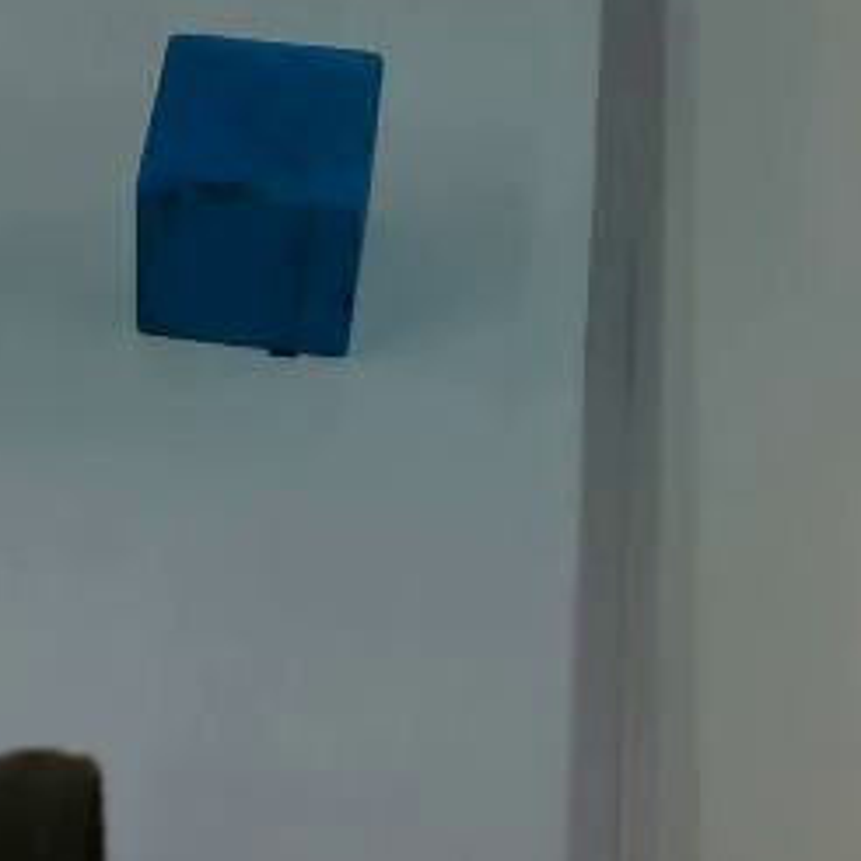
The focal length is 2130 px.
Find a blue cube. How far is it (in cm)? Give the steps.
Pixel: (264, 194)
Edge pixels: (234, 343), (271, 44)
Span in the image = √((271 - 234)² + (343 - 44)²) = 301 px
True span ≈ 6.8 cm
Distance = focal length × true span / span in the image = 2130 × 6.8 / 301 = 48.1 cm
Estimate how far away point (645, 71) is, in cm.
55.2
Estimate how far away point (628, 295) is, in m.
0.501
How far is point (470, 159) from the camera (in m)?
0.531
